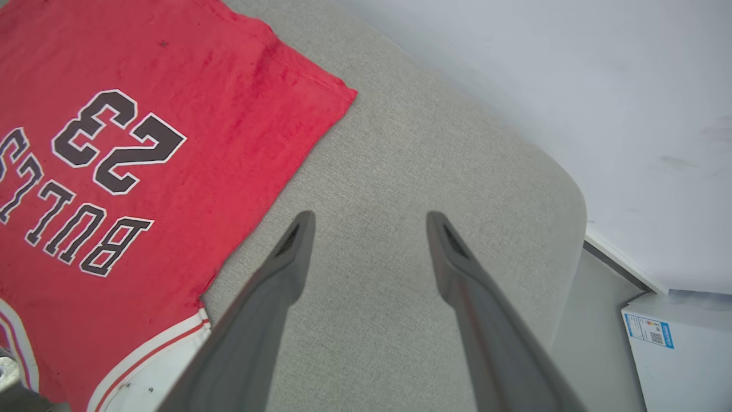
Does point <129, 15> lie farther from the camera than point <524, 59>? Answer yes or no.
no

What's the depth of point <362, 175> in this frame? Use cm. Roughly is fine.
approx. 32 cm

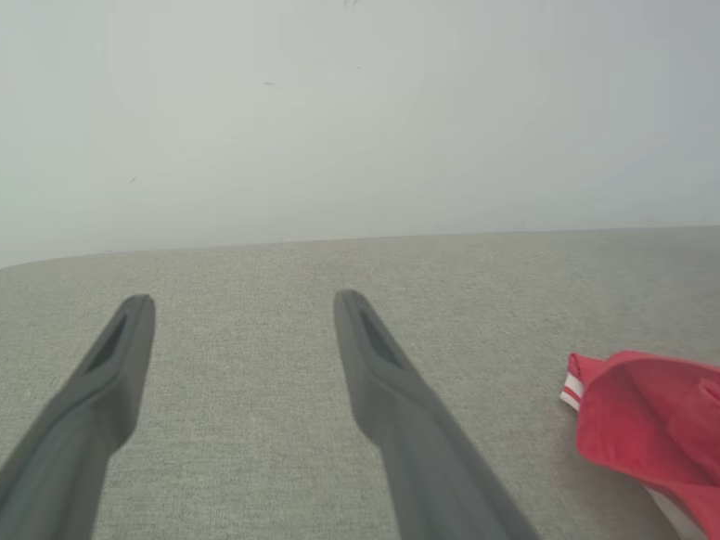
Does point <6, 84> lie farther from the camera than point <362, 320>? Answer yes or no.
yes

What's the depth of point <432, 173> in this frame? Use cm. Roughly is fine.
approx. 69 cm

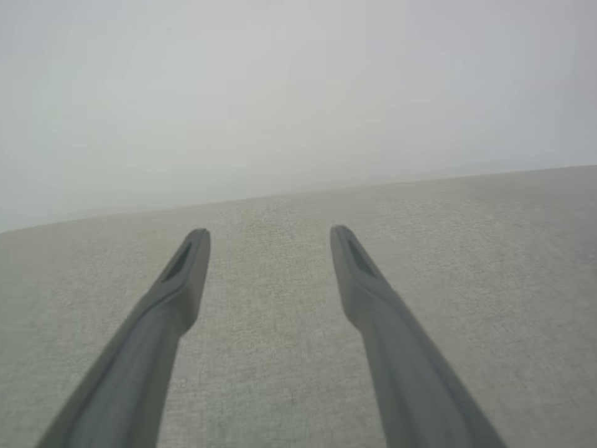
Does point <400, 282> lie farther from the camera than point <223, 220>? Answer yes or no.
no

What's the depth of point <560, 30> in this frame? Use cm. Roughly is fine.
approx. 54 cm

